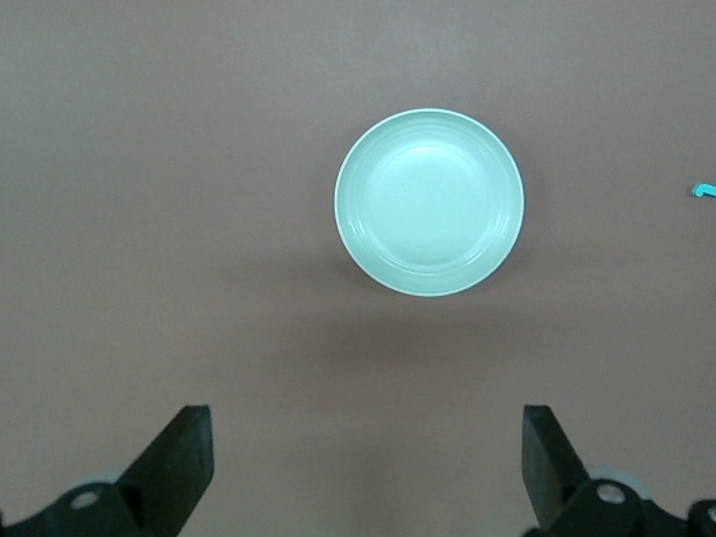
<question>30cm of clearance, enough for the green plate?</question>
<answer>Yes</answer>
